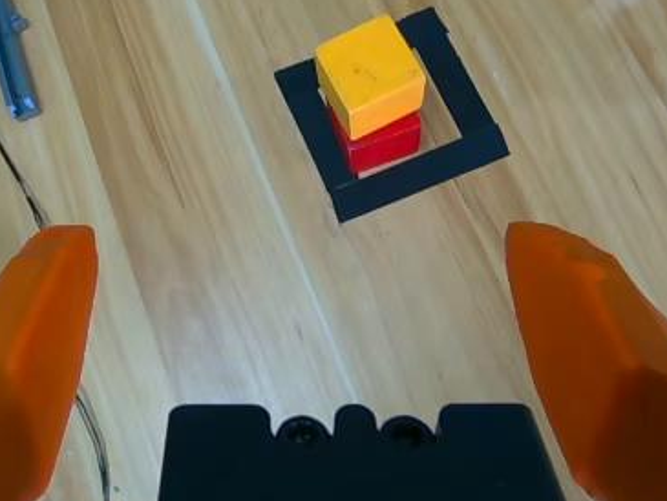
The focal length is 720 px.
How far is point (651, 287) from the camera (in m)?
0.37
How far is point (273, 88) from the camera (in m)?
0.43
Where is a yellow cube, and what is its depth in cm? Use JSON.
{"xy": [370, 70], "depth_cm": 33.5}
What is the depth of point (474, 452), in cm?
7.7
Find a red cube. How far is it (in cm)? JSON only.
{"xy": [397, 139], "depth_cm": 37.7}
